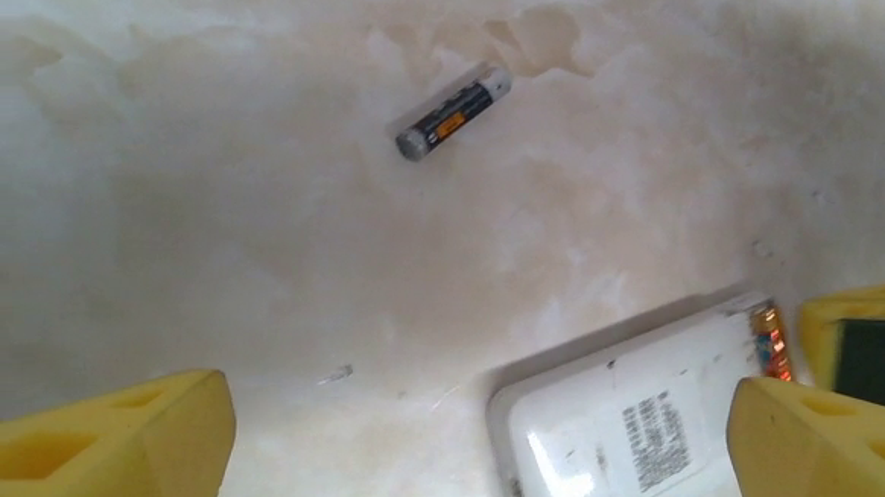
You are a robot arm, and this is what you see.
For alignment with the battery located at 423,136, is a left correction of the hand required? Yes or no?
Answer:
yes
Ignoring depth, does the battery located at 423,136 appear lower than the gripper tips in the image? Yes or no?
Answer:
no
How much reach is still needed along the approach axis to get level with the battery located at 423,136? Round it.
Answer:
around 10 cm
